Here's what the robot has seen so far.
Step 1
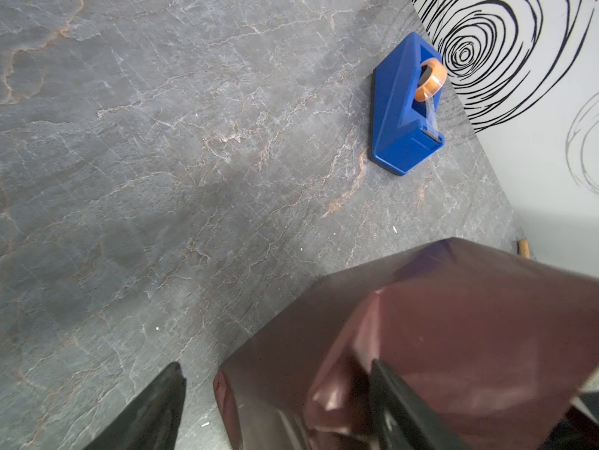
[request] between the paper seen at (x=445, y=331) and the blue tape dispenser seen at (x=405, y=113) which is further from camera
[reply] blue tape dispenser
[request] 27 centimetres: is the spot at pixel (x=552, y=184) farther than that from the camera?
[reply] Yes
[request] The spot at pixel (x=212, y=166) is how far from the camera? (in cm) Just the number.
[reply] 22.0
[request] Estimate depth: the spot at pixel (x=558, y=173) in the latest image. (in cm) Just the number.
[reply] 51.4
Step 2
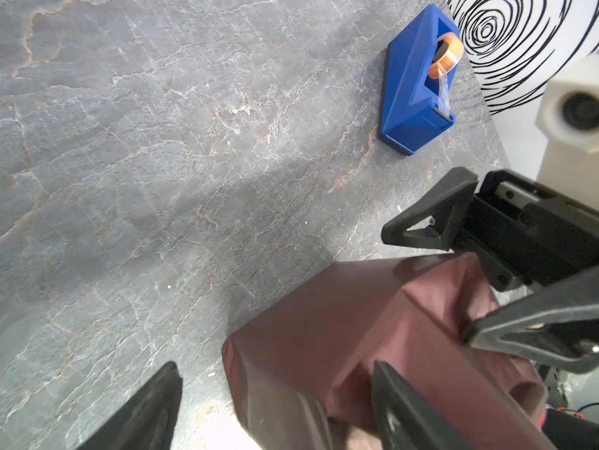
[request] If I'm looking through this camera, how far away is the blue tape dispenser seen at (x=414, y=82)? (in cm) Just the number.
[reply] 31.0
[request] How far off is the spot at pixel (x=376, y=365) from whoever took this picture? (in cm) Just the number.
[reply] 9.4
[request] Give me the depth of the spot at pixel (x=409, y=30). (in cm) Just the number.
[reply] 34.6
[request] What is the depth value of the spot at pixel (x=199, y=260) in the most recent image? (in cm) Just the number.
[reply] 19.9
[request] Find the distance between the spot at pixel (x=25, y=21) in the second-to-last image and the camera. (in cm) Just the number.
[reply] 16.9
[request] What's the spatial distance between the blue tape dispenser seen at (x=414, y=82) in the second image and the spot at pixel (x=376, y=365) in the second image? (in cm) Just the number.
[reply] 31.6
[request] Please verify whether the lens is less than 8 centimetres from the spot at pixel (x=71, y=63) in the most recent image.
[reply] No
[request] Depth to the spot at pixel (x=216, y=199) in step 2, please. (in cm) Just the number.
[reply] 21.4
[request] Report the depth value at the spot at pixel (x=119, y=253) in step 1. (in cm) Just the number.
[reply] 16.7
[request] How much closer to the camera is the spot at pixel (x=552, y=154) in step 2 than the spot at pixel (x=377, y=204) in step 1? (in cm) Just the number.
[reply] 15.5
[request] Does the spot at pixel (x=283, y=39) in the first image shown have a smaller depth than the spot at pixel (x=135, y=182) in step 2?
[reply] No
